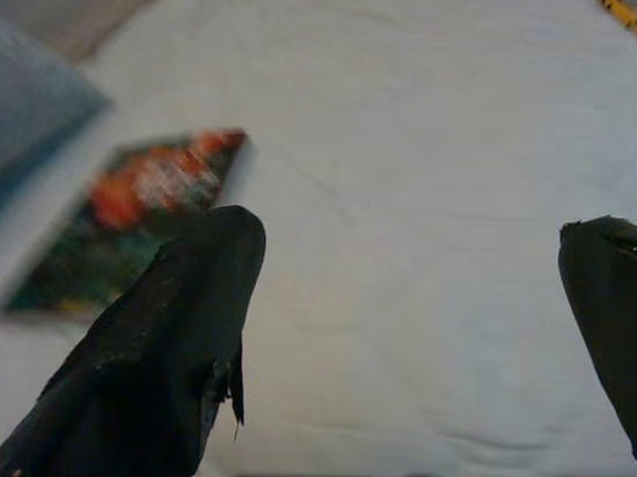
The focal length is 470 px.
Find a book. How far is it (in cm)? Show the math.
Position in the image: (115, 218)
Endpoints: (28, 311), (216, 131)
Size in the image = √((216 − 28)² + (311 − 131)²) = 260 px
Physical size ≈ 21.5 cm
Depth = focal length × physical size / size in the image = 470 × 21.5 / 260 = 38.9 cm
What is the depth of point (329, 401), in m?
0.279
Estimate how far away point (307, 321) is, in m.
0.312
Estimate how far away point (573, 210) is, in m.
0.349
